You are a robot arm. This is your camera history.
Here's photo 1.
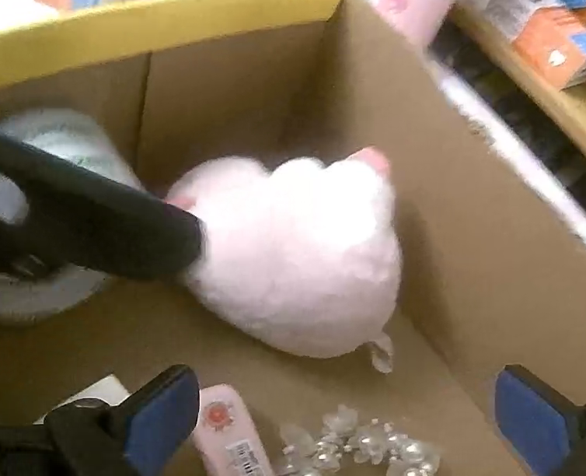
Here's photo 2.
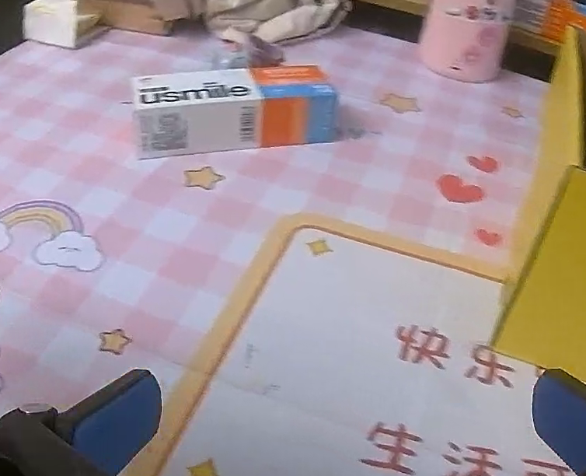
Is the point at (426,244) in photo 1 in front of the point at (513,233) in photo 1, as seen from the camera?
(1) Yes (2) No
2
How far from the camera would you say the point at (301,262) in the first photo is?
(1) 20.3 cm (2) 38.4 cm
1
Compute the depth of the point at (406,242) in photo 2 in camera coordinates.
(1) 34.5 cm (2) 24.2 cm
1
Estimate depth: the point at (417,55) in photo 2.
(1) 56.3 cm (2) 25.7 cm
1
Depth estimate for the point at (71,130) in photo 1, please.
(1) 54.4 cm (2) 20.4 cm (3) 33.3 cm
2
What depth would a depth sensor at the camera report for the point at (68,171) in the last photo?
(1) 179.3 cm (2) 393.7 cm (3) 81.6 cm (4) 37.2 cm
4
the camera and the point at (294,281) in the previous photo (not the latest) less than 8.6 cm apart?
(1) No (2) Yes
1
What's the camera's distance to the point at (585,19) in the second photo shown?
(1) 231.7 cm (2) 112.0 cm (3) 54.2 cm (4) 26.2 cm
3
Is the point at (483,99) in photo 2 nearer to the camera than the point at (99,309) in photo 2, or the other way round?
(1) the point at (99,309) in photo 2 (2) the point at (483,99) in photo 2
1
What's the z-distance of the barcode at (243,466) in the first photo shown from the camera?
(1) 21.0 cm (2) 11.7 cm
1
